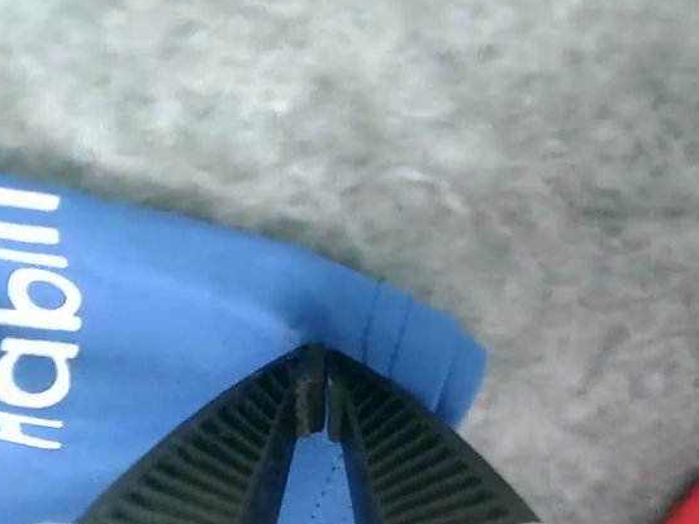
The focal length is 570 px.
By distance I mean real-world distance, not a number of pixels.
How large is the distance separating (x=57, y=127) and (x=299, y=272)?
51mm

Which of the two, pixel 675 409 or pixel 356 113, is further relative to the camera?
pixel 675 409

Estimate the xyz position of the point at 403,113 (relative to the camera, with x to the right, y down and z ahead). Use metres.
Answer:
(0.010, -0.027, 0.104)

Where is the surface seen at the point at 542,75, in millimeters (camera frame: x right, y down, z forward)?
(34, -33, 101)

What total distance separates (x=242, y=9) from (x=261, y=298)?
0.168ft

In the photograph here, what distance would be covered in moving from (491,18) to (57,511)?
13.9 cm

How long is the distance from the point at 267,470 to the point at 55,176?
67 mm

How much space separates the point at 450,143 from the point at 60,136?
0.071m

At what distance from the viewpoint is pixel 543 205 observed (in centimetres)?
10.9

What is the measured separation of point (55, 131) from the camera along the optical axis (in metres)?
0.105

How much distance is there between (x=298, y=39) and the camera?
0.099 meters

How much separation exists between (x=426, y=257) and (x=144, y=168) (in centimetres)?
5.6

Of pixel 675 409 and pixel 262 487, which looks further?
pixel 675 409

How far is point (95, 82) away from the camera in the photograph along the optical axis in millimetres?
102

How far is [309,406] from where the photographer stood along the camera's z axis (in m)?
0.115

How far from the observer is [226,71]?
101mm

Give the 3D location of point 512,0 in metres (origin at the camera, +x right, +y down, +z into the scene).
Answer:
(0.027, -0.044, 0.096)

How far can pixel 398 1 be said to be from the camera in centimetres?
9.7

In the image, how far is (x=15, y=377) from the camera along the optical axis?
12.0cm

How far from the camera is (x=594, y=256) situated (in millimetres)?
112
